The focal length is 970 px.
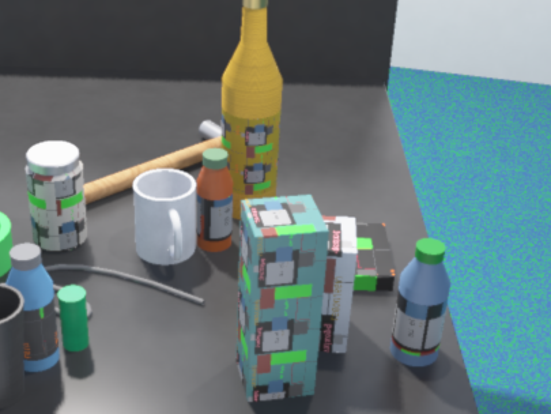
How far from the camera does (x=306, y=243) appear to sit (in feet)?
2.95

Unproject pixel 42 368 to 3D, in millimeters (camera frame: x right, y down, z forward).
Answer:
(-246, 171, 1014)

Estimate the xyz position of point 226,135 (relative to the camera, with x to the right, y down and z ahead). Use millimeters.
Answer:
(-63, -91, 1235)

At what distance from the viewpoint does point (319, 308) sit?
0.94 m

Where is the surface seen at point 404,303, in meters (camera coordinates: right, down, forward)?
(0.136, 0.101, 1.020)

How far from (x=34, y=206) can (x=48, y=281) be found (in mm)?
214

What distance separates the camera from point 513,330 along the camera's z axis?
218.1cm

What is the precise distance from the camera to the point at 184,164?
1381 millimetres

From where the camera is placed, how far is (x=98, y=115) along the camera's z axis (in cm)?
152.8

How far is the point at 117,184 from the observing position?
1313mm

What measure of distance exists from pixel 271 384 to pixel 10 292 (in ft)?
0.91

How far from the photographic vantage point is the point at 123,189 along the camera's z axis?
1328mm

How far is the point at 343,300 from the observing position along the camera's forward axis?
1.03 m

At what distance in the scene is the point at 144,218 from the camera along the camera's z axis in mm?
1163
